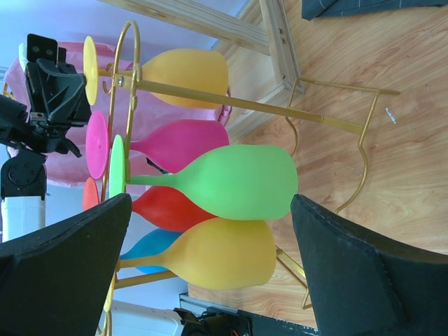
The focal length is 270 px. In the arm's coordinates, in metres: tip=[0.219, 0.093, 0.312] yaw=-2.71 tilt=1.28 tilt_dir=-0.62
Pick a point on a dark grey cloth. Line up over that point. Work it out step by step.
Dark grey cloth: at (338, 10)
Where the gripper would land: (445, 199)
Gap right in the picture ≈ -0.106 m
Gap up in the picture ≈ 0.288 m
Picture right, in the arm's axes = (cos(yaw), sin(yaw)) = (cos(-2.71), sin(-2.71)) = (-0.908, -0.418)
Picture up, in the arm's axes = (-sin(yaw), cos(yaw)) = (0.418, -0.908)
Move = gap right × picture right + gap up × picture up = -0.106 × (-0.908, -0.418) + 0.288 × (0.418, -0.908) = (0.217, -0.217) m
New position = tip + move = (0.219, 0.093) + (0.217, -0.217) = (0.436, -0.124) m
Length of the move = √(0.217² + (-0.217)²) = 0.307 m
Lined up already (within 0.02 m)? 0.307 ≥ 0.02, so no
